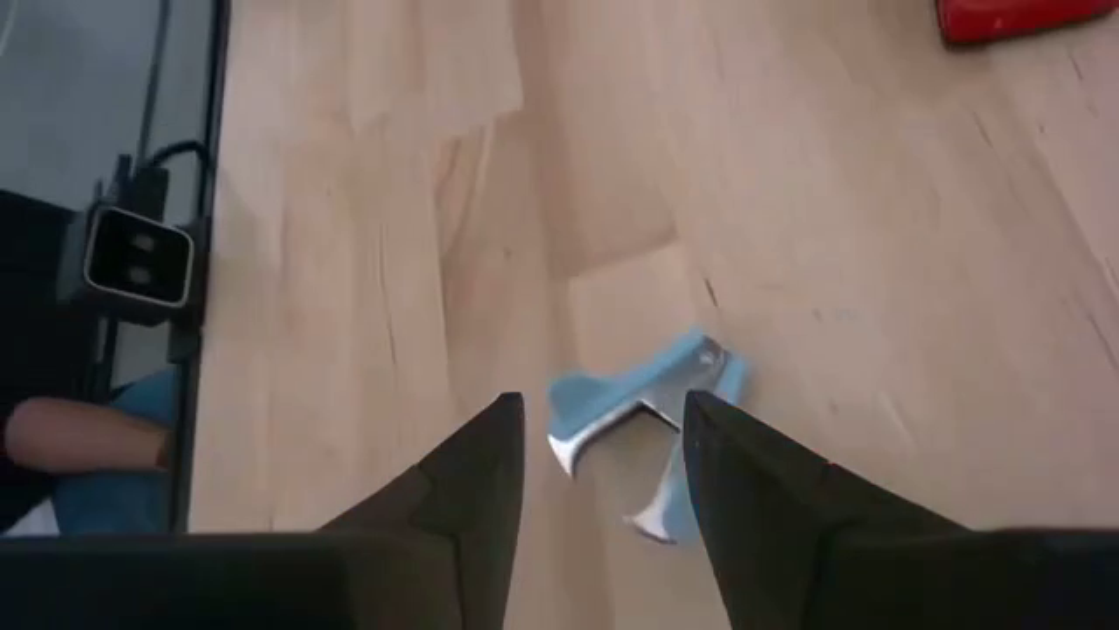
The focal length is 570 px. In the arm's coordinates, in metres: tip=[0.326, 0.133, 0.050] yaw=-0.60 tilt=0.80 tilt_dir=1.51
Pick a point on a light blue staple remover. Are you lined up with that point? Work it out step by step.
Light blue staple remover: pixel (597, 403)
Going straight down, the gripper lands at: (693, 442)
Gap right in the image ≈ -0.020 m
Gap up in the image ≈ 0.009 m
Image right, in the arm's axes = (cos(yaw), sin(yaw)) = (cos(-0.60), sin(-0.60)) = (0.825, -0.565)
Image up, in the arm's axes = (-sin(yaw), cos(yaw)) = (0.565, 0.825)
Move = gap right × image right + gap up × image up = -0.020 × (0.825, -0.565) + 0.009 × (0.565, 0.825) = (-0.011, 0.019) m
Goal = tip + move = (0.326, 0.133) + (-0.011, 0.019) = (0.315, 0.152) m
Distance to move = √((-0.011)² + 0.019²) = 0.022 m
Lined up (within 0.02 m)? 0.022 ≥ 0.02, so no
